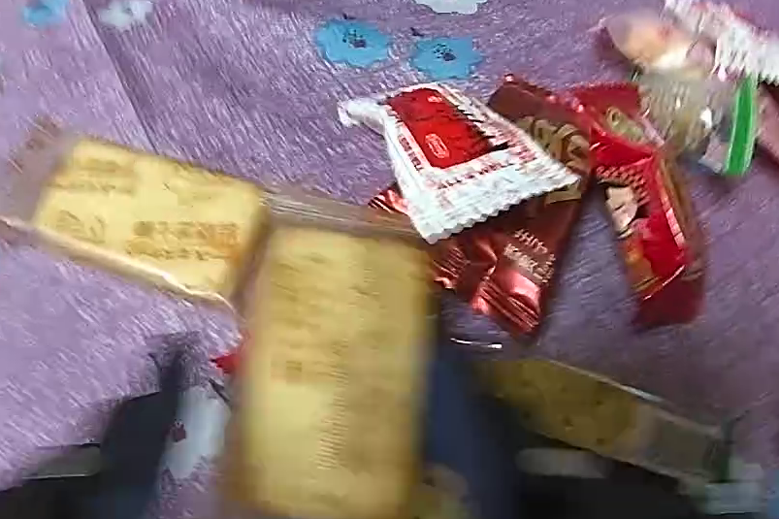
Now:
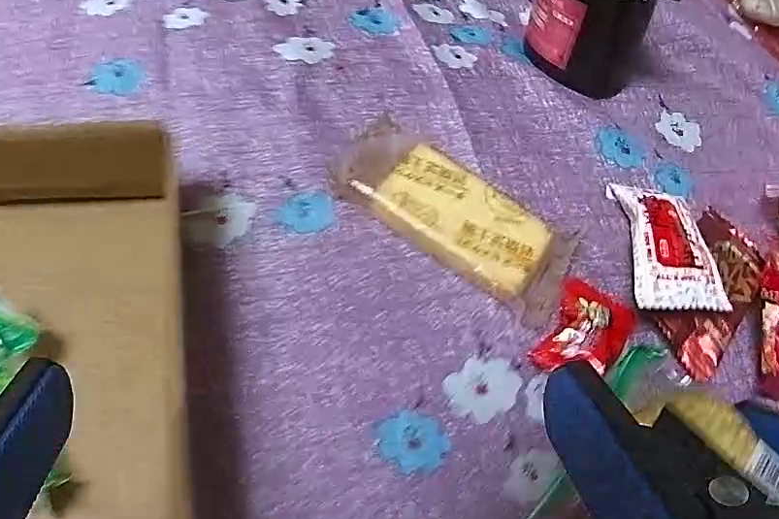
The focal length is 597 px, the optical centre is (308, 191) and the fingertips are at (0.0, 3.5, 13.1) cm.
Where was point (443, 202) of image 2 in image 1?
[109, 205]
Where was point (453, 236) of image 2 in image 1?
[125, 246]
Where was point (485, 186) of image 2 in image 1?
[161, 163]
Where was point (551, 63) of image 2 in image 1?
out of view
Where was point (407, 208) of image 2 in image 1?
[67, 227]
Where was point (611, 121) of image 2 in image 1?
[337, 14]
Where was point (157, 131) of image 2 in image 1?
out of view
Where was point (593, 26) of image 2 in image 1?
out of view
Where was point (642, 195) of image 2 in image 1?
[386, 95]
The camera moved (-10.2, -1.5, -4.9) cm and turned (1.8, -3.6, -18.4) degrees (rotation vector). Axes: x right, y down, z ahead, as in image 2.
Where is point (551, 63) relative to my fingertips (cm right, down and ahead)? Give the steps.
In image 1: out of view, so can't triangulate
Estimated depth: about 26.3 cm
Right of the camera: about 11.6 cm
Down from the camera: about -6.1 cm
Offset = (right, down, depth) - fingertips = (11.6, -6.1, 26.3) - (0.0, 3.5, 13.1) = (11.6, -9.6, 13.2) cm
Would the fingertips close on that exact spot? no
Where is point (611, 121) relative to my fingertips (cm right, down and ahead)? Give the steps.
In image 1: (337, 14)
Lens distortion: too large to triangulate
Estimated depth: about 25.6 cm
Right of the camera: about 14.4 cm
Down from the camera: about -3.3 cm
Offset = (right, down, depth) - fingertips = (14.4, -3.3, 25.6) - (0.0, 3.5, 13.1) = (14.4, -6.8, 12.5) cm
Would the fingertips close on that exact spot? no
